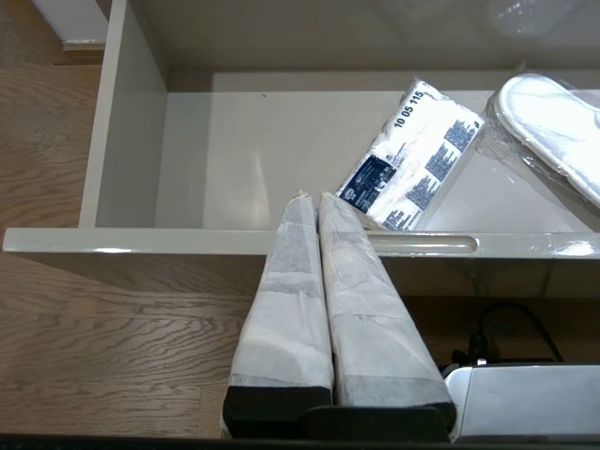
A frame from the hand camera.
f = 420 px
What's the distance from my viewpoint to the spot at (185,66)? approx. 22.0 in
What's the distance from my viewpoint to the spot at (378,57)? approx. 21.5 in
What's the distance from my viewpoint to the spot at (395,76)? approx. 22.3 in
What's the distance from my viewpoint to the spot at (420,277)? approx. 14.2 in
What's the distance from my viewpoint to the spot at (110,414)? approx. 31.0 in
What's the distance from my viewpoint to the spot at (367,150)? approx. 20.2 in
